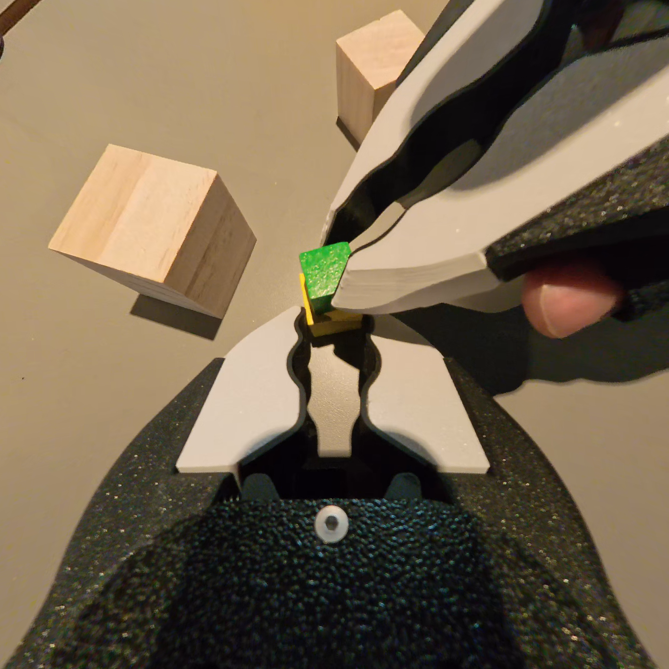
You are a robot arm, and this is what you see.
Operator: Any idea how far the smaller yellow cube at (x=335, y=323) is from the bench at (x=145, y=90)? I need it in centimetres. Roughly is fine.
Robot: Roughly 22 centimetres
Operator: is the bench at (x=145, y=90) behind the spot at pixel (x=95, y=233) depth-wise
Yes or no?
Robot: Yes
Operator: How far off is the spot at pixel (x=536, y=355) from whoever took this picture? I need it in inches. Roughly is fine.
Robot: Roughly 6 inches
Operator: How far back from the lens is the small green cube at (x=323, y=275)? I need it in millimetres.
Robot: Roughly 106 millimetres
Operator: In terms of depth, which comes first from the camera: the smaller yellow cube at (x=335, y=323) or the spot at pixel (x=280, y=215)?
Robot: The smaller yellow cube at (x=335, y=323)
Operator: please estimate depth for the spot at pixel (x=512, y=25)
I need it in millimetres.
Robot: Roughly 66 millimetres
